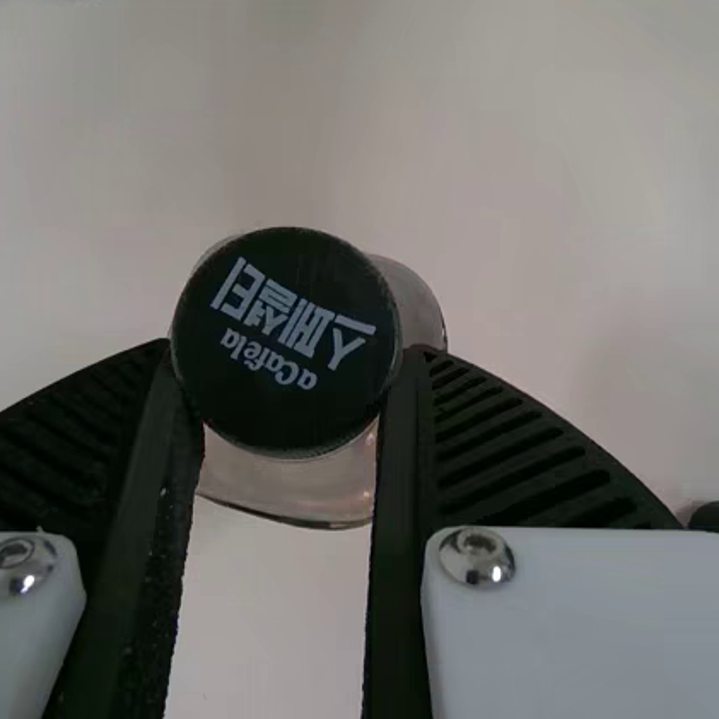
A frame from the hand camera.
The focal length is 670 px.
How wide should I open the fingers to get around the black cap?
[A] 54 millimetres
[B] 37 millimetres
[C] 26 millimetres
[B]
